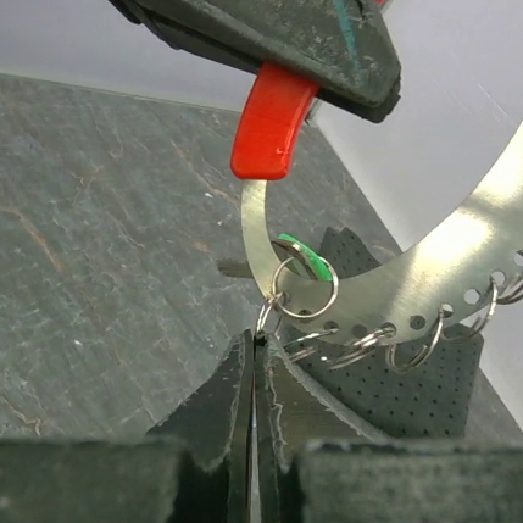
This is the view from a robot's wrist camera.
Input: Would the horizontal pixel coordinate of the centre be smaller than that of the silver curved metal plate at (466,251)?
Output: yes
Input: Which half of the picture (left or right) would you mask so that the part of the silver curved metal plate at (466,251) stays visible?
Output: left
